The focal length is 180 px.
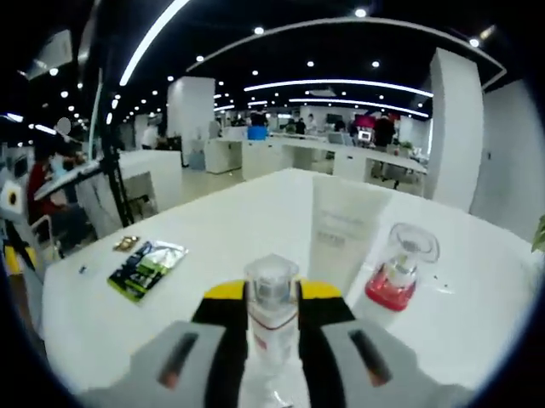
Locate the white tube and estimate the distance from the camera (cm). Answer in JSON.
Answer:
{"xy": [341, 229], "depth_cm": 12.0}

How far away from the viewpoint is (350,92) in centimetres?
469.4

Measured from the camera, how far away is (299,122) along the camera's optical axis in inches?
200.69

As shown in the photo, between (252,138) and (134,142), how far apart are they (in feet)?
12.088

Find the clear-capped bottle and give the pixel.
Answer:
(272, 310)

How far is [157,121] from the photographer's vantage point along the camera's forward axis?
383.9cm

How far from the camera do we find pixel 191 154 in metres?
3.810

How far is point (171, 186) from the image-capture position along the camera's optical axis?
172.5cm

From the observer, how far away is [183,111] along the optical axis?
3.556m

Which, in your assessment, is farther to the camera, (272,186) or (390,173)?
(390,173)

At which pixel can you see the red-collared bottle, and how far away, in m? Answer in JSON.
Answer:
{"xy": [398, 272], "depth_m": 0.087}

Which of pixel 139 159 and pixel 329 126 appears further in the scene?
pixel 329 126

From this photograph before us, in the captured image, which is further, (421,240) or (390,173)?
(390,173)

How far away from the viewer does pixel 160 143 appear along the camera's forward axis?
140.61 inches

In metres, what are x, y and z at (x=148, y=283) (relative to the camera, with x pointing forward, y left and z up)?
(0.216, 0.204, -0.133)

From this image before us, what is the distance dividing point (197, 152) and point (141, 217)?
2.561 metres

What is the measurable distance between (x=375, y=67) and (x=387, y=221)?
4219 mm

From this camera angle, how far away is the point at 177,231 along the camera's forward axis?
37.4 centimetres

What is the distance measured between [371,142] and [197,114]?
455.3 cm

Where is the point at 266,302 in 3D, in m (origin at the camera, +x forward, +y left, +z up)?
(0.092, 0.004, -0.058)
